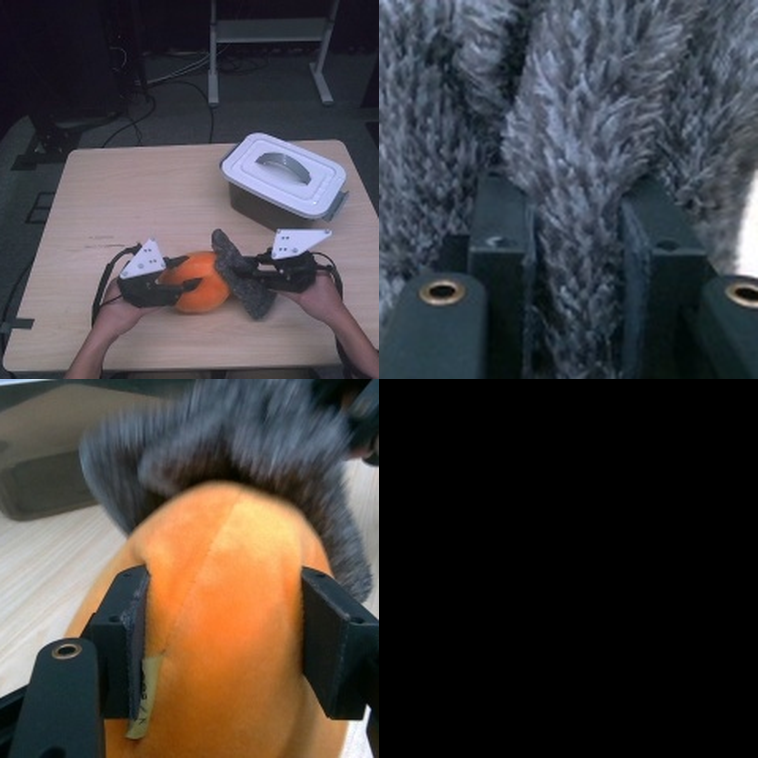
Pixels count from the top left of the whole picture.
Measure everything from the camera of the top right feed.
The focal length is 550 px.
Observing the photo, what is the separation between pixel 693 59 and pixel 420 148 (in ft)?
0.15

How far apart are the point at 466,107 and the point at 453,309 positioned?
3.4 cm

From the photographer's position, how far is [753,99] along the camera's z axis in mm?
90

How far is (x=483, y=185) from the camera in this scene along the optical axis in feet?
0.28

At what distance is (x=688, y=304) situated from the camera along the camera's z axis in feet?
0.25

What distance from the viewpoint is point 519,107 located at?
3.29 inches

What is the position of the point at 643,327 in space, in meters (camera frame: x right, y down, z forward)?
(0.010, 0.019, 0.078)

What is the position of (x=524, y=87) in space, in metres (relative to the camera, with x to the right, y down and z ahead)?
(-0.007, -0.016, 0.083)

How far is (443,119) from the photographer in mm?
83

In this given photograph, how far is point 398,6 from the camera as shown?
0.255ft

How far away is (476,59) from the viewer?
8.1cm

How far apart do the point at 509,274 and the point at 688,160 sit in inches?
1.52

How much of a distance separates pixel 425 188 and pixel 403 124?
0.01 m

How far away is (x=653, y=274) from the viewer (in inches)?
2.94

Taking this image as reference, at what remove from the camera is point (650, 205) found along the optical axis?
84 millimetres

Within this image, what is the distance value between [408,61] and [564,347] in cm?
4.9

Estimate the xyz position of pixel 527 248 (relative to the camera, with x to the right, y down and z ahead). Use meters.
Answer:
(-0.006, 0.008, 0.074)

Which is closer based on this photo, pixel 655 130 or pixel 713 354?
pixel 713 354
